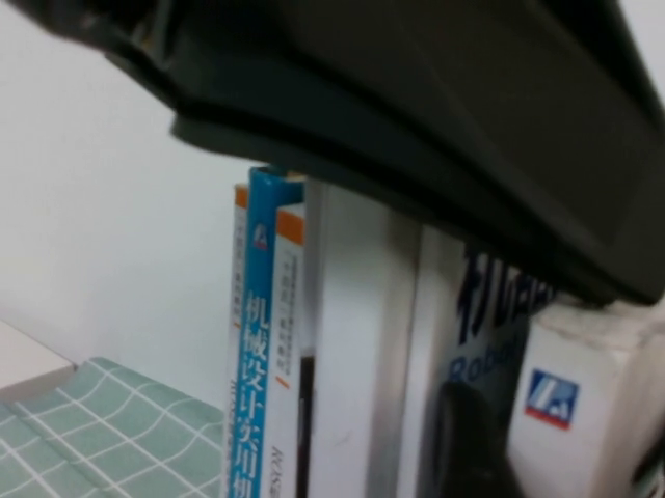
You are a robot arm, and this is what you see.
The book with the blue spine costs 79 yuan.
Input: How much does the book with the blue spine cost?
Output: It costs 79 yuan.
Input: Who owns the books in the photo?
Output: The photo doesn't show who owns them, so I can't tell.
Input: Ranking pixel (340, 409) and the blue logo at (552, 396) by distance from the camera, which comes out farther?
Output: Pixel (340, 409)
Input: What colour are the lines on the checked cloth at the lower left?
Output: The lines on the cloth are white.
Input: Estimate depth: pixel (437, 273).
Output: 4.1 inches
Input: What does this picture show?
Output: It shows a row of upright books with Chinese text beside a checked cloth and a pale wall, with a dark gripper part looming across the top.
